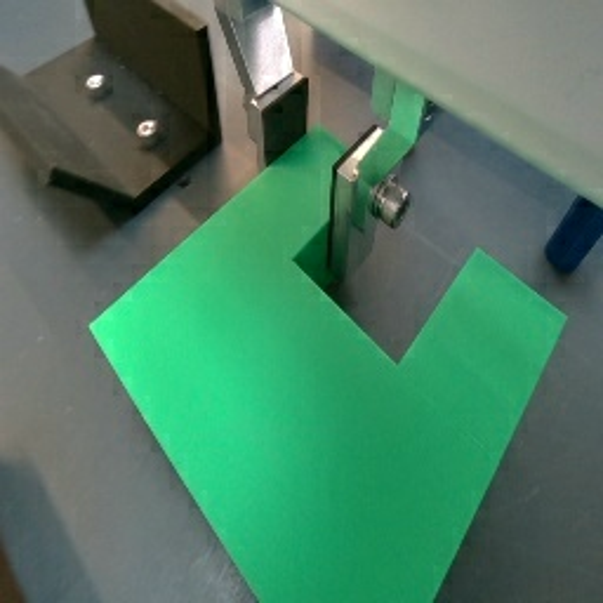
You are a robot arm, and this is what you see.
The spot at (262, 272) sits 118 mm from the camera.
Seen from the camera, the spot at (194, 479) lies at a depth of 93 mm.
The camera sees the spot at (34, 194) at a depth of 188 mm.
The photo places the spot at (290, 158) at a depth of 141 mm.
The real-world distance between the spot at (290, 158) and the spot at (52, 55) is approximately 210 mm.
Along the camera's viewing axis, the spot at (52, 55) is 246 mm out.
distance from the spot at (34, 194) to the spot at (156, 227) is roughly 69 mm
